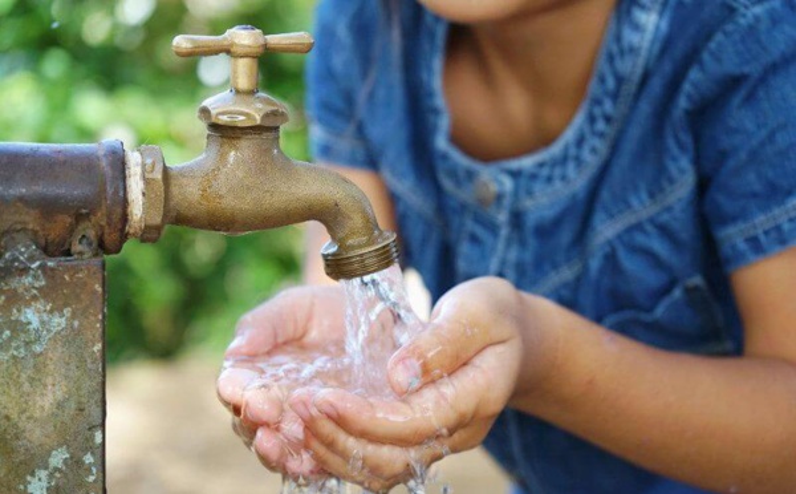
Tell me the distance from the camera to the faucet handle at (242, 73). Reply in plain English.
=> It's 661 millimetres away.
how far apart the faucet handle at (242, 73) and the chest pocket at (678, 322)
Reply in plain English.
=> It comes to 298 millimetres.
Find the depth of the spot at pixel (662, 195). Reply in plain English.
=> It's 840 millimetres away.
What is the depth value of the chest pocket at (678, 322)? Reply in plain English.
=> It's roughly 872 millimetres from the lens.
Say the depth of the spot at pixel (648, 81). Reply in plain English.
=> Estimated at 836 millimetres.
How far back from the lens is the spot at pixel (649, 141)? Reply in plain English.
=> Looks like 843 millimetres.
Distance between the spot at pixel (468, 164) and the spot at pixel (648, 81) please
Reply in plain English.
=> Just about 106 millimetres.
